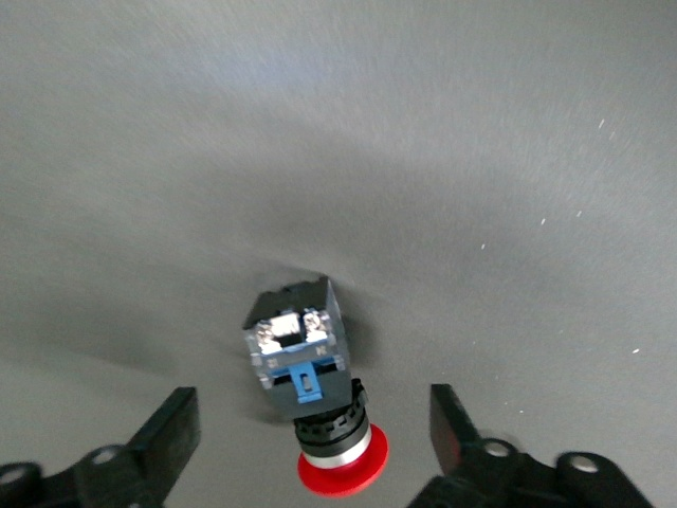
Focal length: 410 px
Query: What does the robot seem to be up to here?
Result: It seems to be lining up its open gripper to pick up a part from a grey surface.
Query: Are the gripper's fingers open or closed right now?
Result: Open, spread apart
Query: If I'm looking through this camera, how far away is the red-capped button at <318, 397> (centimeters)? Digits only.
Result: 14.5
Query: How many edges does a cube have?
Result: Twelve edges
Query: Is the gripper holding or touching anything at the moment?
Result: No, the gripper doesn't appear to be holding or touching anything.
